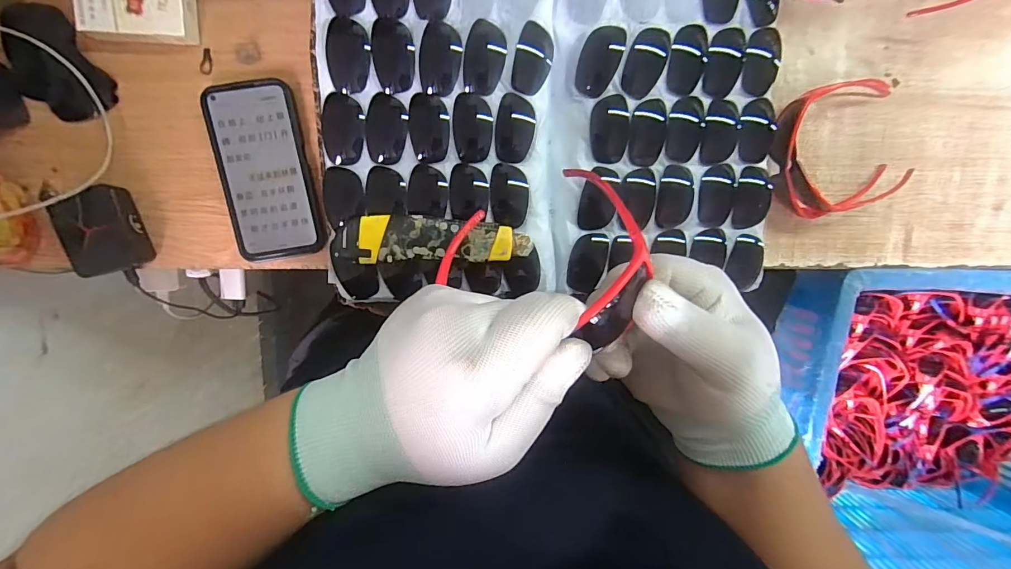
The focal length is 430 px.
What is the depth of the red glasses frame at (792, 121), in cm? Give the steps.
Edges: (782, 203), (914, 168)
Real size across the view: about 14.0 cm
Size in the image = sqrt((914 - 782)^2 + (203 - 168)^2) = 137 px
Distance from the camera = focal length * real size / size in the image = 430 * 14.0 / 137 = 43.9 cm
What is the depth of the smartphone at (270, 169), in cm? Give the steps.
Edges: (241, 81), (285, 257)
Real size across the view: about 17.6 cm
Size in the image = sqrt((285 - 241)^2 + (257 - 81)^2) = 181 px
Distance from the camera = focal length * real size / size in the image = 430 * 17.6 / 181 = 41.8 cm
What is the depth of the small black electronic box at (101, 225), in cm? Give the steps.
Edges: (88, 187), (126, 269)
Real size across the view: about 8.5 cm
Size in the image = sqrt((126 - 88)^2 + (269 - 187)^2) = 90 px
Distance from the camera = focal length * real size / size in the image = 430 * 8.5 / 90 = 40.6 cm
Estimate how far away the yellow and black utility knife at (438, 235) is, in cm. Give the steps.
Edges: (333, 242), (532, 242)
Real size across the view: about 16.8 cm
Size in the image = 532 - 333 = 199 px
Distance from the camera = focal length * real size / size in the image = 430 * 16.8 / 199 = 36.3 cm
